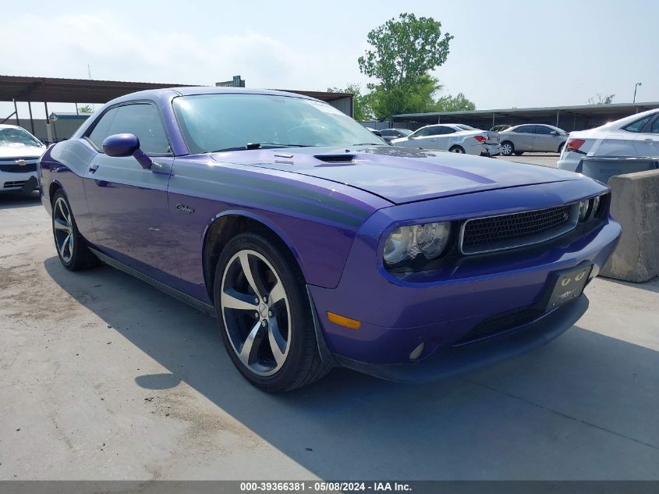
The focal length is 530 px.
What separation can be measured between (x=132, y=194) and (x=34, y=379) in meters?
1.16

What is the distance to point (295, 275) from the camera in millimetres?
2186

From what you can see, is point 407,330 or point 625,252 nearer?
point 407,330

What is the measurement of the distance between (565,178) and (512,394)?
1076 mm

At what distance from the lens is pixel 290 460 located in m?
2.03

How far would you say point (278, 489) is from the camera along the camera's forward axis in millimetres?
1888

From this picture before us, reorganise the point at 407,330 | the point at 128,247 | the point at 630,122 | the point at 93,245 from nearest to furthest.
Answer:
the point at 407,330 < the point at 128,247 < the point at 93,245 < the point at 630,122

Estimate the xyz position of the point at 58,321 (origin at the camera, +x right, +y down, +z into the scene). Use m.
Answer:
(-1.80, 0.49, 3.49)

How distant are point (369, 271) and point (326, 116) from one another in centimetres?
207

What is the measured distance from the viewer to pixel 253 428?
2.24m

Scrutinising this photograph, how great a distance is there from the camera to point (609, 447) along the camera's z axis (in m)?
2.09

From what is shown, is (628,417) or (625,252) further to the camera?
(625,252)

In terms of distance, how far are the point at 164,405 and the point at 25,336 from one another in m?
1.38

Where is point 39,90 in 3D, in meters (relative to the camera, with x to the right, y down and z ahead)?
(-11.06, -5.95, 20.08)

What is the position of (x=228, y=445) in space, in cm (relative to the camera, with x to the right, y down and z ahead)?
(-41, 80, 213)

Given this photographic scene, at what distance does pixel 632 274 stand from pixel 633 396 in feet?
6.77

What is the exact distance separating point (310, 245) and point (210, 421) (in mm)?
918

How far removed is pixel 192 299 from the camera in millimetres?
2961

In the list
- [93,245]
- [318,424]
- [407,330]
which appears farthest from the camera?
[93,245]

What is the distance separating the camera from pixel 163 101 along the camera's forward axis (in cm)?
327

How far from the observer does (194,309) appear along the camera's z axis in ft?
12.1

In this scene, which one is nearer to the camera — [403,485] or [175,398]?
[403,485]

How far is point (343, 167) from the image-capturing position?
2.42 metres
